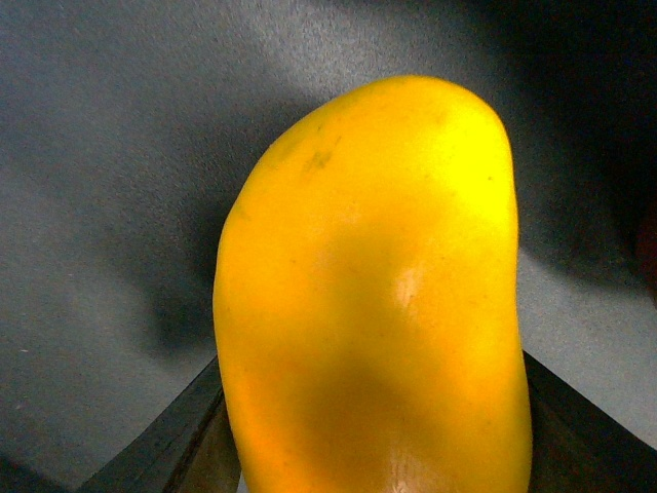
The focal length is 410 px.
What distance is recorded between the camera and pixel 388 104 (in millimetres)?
68

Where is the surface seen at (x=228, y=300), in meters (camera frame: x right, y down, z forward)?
(-0.018, 0.009, 0.071)

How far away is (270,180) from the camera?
0.229 feet

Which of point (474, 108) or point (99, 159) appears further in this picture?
point (99, 159)

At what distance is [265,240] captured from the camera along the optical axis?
6.8 centimetres

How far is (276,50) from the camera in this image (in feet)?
0.323

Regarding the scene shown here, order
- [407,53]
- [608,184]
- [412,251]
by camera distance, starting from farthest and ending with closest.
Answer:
1. [608,184]
2. [407,53]
3. [412,251]

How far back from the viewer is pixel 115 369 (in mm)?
124

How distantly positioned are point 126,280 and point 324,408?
75 millimetres

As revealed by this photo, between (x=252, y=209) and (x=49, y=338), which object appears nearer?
(x=252, y=209)

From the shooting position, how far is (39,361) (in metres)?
0.119

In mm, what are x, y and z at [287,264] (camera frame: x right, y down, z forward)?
(-7, 2, 66)

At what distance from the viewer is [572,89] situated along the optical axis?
0.111 metres

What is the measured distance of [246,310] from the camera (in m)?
0.069

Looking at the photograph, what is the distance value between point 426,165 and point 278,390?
0.143ft

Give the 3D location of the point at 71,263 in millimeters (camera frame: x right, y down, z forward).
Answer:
(-70, 3, 110)

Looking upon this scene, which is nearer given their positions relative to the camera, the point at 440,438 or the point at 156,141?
the point at 440,438

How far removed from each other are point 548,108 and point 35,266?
14.6 cm

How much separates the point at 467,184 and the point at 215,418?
62 mm

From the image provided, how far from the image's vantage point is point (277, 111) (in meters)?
0.103

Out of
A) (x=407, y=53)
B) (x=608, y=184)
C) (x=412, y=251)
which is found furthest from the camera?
(x=608, y=184)
